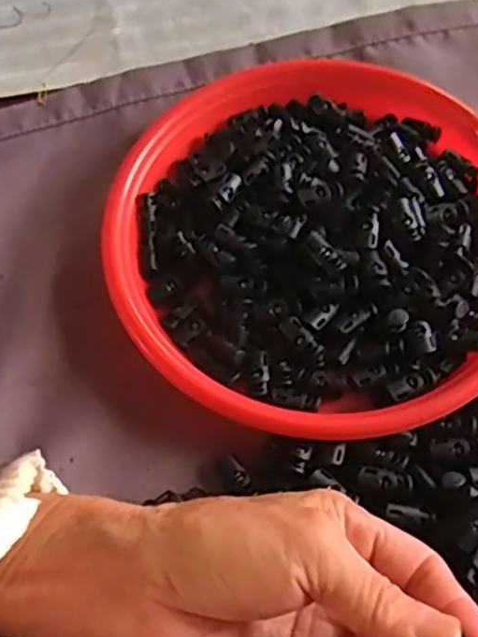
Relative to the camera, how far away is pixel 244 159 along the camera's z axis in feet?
1.39

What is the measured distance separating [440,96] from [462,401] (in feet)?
0.68

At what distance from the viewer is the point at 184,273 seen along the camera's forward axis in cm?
40.6

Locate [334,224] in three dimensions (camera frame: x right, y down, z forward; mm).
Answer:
(57, -56, 401)

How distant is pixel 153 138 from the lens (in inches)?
17.12

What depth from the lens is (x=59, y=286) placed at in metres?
0.42

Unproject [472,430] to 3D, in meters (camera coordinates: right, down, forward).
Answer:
(0.123, 0.059, 0.349)

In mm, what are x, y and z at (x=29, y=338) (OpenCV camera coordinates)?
(-124, 12, 402)

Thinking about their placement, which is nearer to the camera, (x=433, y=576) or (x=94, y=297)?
(x=433, y=576)

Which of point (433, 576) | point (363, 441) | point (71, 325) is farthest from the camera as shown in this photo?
point (71, 325)

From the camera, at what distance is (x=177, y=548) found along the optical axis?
21.5 cm

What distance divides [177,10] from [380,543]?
43.8 centimetres

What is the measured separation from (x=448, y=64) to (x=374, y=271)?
199 millimetres

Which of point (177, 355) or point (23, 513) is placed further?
point (177, 355)

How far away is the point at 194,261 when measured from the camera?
40.5 cm

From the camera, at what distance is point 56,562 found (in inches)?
9.09

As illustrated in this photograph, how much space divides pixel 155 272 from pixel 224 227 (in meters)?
0.05

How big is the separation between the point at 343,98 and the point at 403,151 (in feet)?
0.21

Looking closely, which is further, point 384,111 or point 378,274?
point 384,111

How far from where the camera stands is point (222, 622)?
0.22m

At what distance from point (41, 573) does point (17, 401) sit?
0.543 ft

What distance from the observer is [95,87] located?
0.48 metres

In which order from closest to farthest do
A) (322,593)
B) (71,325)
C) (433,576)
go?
(322,593) → (433,576) → (71,325)
